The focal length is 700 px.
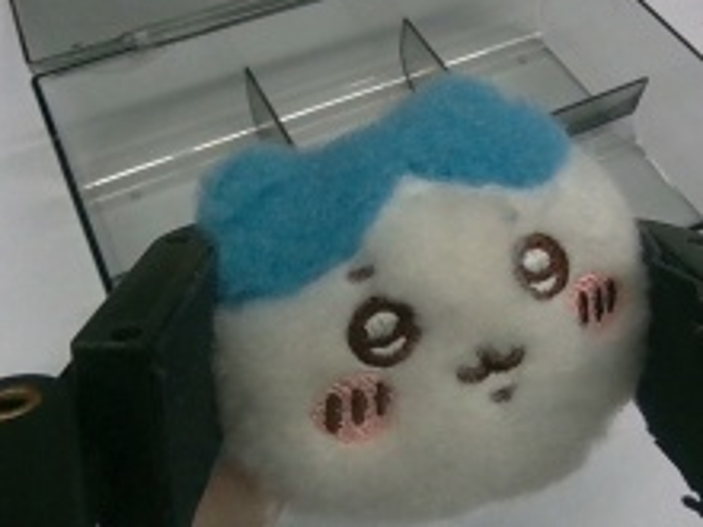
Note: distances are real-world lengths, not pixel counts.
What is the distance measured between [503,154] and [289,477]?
0.043 meters

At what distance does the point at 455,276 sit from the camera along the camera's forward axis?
0.242 feet

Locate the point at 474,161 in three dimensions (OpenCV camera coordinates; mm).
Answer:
(14, -12, 78)

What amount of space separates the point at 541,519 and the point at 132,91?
0.169m

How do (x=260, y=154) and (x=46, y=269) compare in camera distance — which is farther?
(x=46, y=269)

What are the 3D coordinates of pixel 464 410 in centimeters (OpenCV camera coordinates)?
(1.2, 1.6, 7.5)

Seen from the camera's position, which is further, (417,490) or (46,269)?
(46,269)

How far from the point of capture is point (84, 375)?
0.066 metres

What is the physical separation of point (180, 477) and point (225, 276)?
0.86 inches

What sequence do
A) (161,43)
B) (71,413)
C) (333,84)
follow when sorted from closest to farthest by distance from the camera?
(71,413)
(161,43)
(333,84)

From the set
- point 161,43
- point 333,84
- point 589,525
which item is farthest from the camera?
point 333,84

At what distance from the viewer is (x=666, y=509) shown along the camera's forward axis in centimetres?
17.9

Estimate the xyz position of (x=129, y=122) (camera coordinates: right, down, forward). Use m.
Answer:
(-0.071, -0.045, 0.223)

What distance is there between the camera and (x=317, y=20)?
22.6cm

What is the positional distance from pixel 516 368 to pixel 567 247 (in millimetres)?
15

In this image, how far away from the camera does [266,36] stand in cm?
22.2

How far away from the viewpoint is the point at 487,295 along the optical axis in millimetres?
74

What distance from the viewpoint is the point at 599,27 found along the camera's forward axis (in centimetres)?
23.7

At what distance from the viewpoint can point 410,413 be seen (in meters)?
0.075

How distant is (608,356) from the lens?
0.080 metres

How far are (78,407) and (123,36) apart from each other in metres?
0.163

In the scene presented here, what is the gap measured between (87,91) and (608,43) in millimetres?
171
